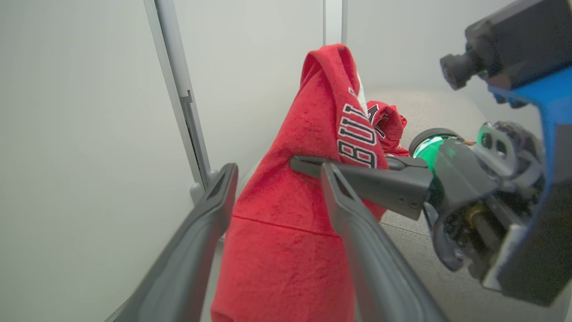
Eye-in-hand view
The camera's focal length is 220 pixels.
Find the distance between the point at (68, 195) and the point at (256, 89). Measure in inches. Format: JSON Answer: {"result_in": 25.4}
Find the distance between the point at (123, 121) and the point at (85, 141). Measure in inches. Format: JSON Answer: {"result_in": 3.1}
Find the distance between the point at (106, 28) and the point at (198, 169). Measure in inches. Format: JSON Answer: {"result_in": 15.5}
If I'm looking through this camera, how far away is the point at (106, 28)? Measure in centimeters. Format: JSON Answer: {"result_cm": 40.7}
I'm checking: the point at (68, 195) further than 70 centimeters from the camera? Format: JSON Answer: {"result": false}
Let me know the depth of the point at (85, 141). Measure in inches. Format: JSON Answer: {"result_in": 15.9}
